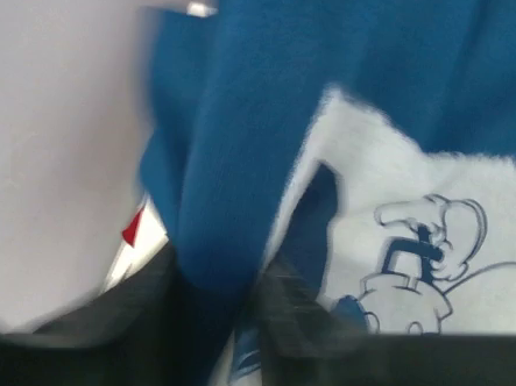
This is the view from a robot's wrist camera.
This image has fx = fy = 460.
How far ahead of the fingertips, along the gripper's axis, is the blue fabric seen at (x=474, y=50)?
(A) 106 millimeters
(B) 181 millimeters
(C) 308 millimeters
A

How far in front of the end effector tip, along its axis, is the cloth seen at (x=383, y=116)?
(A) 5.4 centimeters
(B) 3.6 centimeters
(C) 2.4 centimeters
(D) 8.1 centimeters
D

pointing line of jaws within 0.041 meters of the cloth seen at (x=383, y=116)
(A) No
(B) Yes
A

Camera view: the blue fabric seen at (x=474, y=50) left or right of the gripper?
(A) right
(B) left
A

